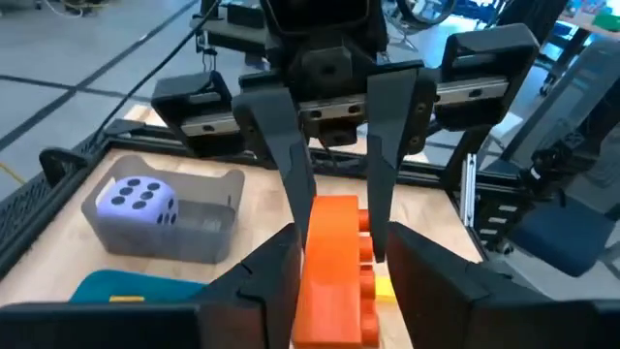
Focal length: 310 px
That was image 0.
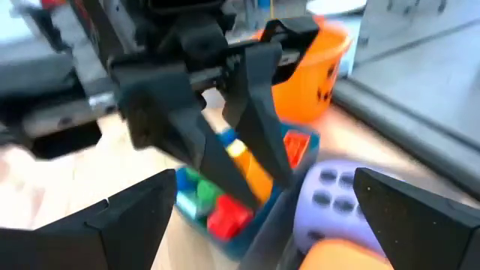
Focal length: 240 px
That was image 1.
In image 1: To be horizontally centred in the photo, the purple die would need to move left.
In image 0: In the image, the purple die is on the left.
